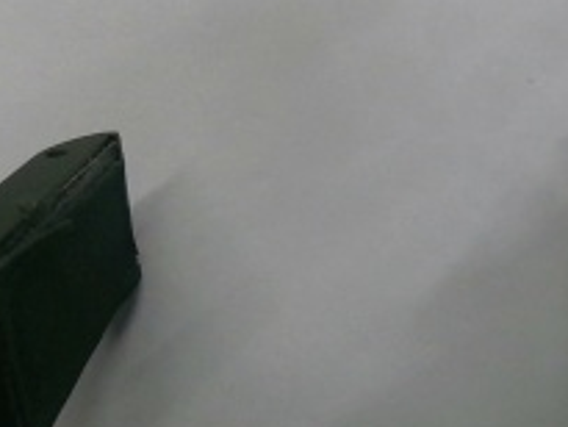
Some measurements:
the depth at the surface at 300,1? Report lengths in m. Digits only.
0.124
Is the surface at 328,79 in front of the surface at 317,381, as seen from the camera?
no
What distance is the surface at 394,309 from the camera at? Report lengths in m. Digits only.
0.099
Can you tell how far the surface at 15,397 is from the camera? Report lengths in m. Digits only.
0.068
Find the depth of the surface at 70,411. Report lengths in m. Digits only.
0.097
Tell me how far it is between the surface at 15,397 and the surface at 394,309. Report lengths in m. Digits only.
0.057
